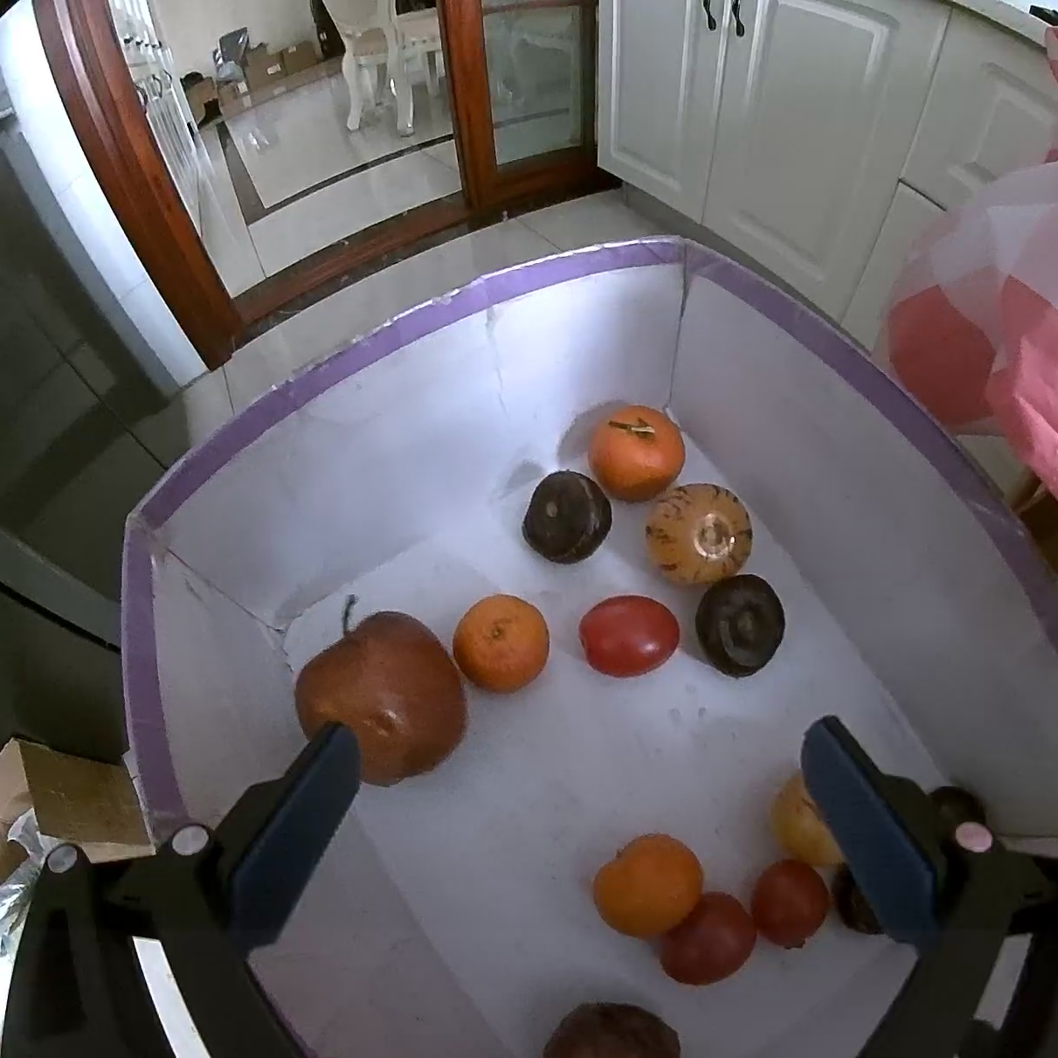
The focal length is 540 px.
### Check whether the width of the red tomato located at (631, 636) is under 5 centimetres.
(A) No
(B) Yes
B

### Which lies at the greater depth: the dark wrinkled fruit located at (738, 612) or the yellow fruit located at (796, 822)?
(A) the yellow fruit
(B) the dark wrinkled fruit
B

